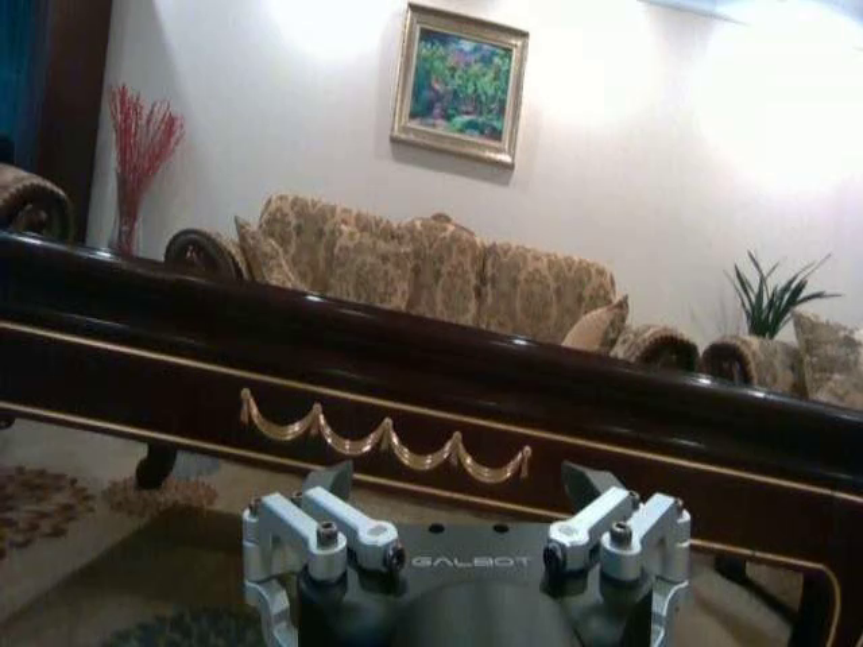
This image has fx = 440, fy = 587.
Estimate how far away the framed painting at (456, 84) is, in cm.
275.5
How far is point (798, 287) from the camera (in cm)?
238.7
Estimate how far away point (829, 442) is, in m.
0.670
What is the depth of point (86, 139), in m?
2.603
